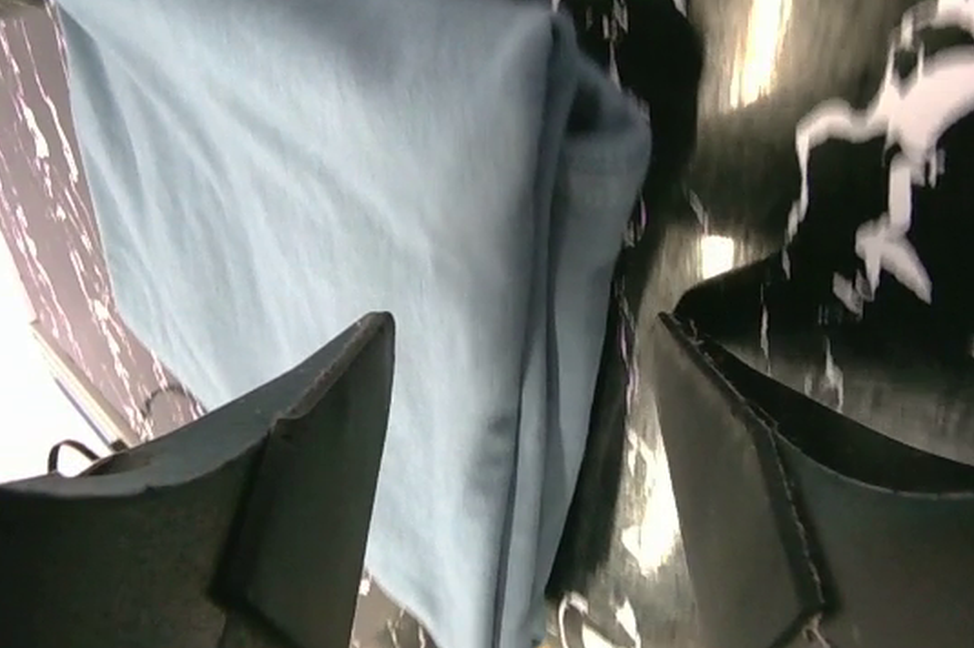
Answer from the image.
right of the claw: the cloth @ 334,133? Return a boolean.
false

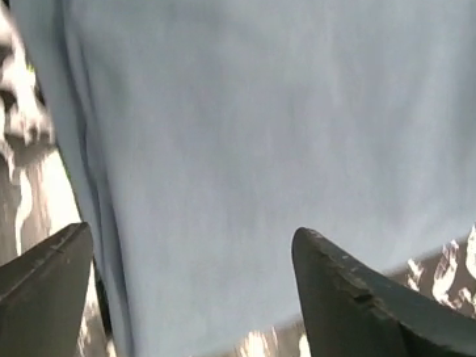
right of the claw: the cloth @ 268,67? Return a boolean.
true

